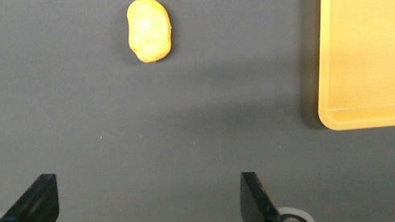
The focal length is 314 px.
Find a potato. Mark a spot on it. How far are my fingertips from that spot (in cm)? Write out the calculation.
Where the fingertips would meet: pixel (150, 193), depth ≈ 16.4 cm
Potato: pixel (148, 31), depth ≈ 43.9 cm
Forward = object depth - fingertip depth = 43.9 - 16.4 = 27.5 cm
Right of the fingertips ≈ -2.0 cm
Down from the fingertips ≈ -12.4 cm
Distance = √(forward² + right² + down²) = √(27.5² + (-2.0)² + (-12.4)²) = 30.2 cm
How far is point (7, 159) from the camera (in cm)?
53.7
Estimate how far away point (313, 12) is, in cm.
48.5
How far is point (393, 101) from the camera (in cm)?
51.8
